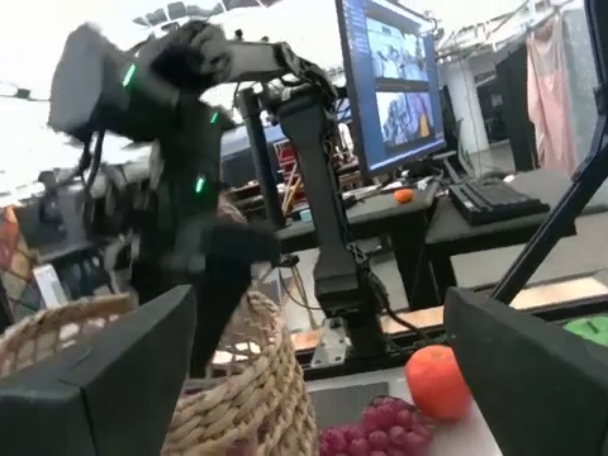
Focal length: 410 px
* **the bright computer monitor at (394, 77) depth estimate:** 1.019 m
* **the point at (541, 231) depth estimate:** 0.522 m
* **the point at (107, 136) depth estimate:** 0.272 m
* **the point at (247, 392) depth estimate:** 0.249 m
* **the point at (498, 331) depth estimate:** 0.084 m
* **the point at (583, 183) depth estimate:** 0.493 m
